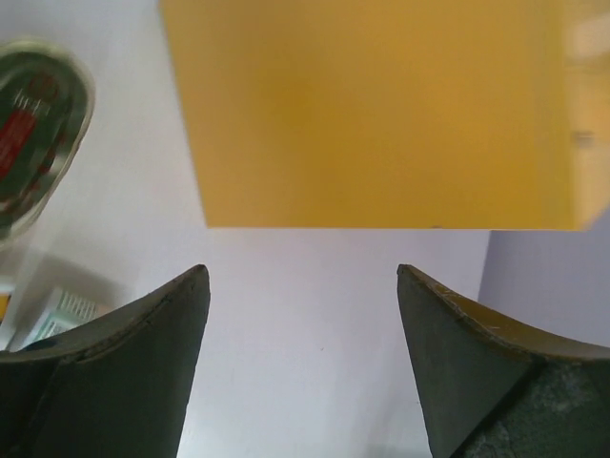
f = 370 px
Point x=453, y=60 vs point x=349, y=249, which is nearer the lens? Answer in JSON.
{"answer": "point x=453, y=60"}
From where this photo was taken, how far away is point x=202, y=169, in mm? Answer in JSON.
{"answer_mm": 391}
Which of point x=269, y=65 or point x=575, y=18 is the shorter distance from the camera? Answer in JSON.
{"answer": "point x=575, y=18"}
